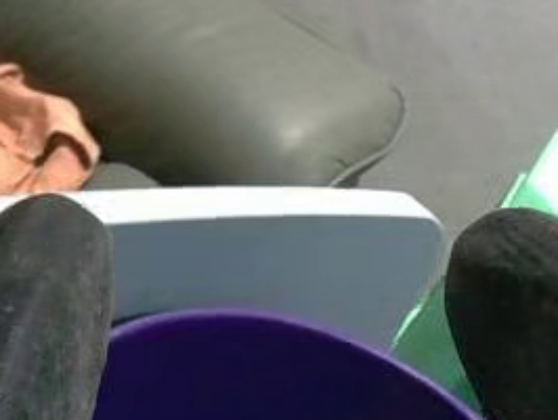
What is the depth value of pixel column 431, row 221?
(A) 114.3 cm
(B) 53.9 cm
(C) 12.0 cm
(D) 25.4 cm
(B) 53.9 cm
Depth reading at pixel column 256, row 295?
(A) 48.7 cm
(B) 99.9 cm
(A) 48.7 cm
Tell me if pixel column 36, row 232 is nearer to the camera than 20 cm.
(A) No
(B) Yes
(B) Yes
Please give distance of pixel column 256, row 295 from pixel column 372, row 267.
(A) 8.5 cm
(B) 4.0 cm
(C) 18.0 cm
(A) 8.5 cm
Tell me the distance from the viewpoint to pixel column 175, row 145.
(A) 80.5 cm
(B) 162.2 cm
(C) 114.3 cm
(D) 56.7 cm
(A) 80.5 cm
